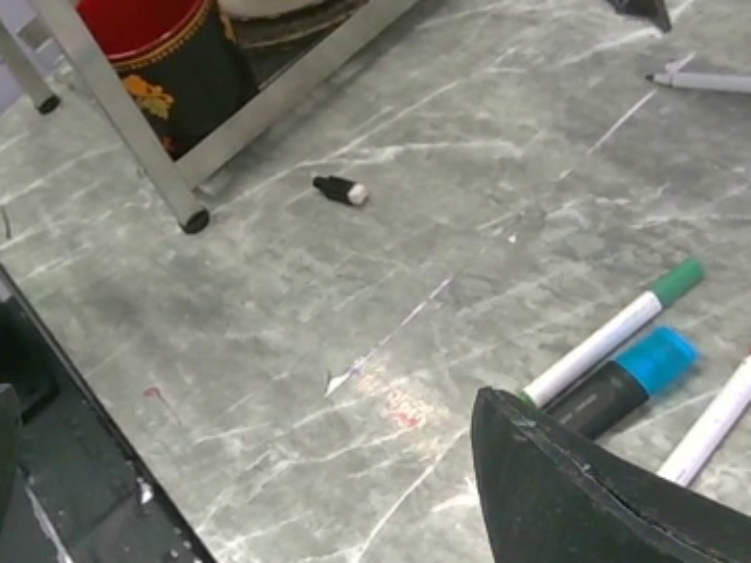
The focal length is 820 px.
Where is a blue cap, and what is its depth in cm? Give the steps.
Position in the image: (664, 353)
Endpoints: (636, 380), (683, 335)
Apparent size = sqrt((683 - 636)^2 + (380 - 335)^2) = 65 px
Physical size ≈ 3.3 cm
Distance from the camera = focal length * physical size / apparent size = 820 * 3.3 / 65 = 41.6 cm
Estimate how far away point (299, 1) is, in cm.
63.3
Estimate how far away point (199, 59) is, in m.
0.55
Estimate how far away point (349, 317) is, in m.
0.51
